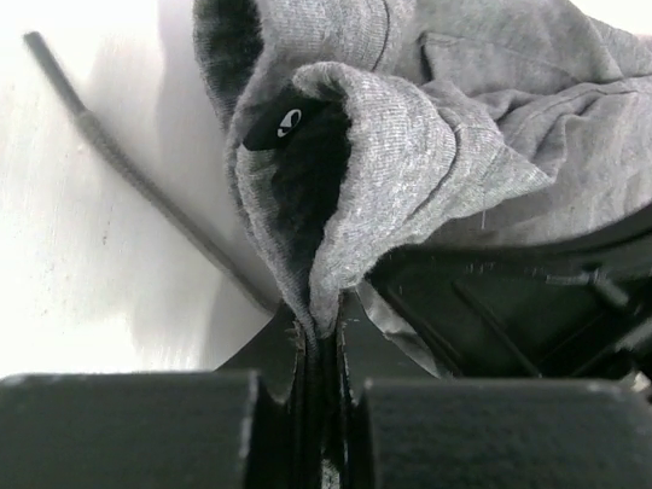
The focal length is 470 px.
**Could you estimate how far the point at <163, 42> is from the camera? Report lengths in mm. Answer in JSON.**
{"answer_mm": 129}

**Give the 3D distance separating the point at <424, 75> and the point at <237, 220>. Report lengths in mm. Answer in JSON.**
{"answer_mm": 97}

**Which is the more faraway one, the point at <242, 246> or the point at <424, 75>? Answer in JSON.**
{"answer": "point at <424, 75>"}

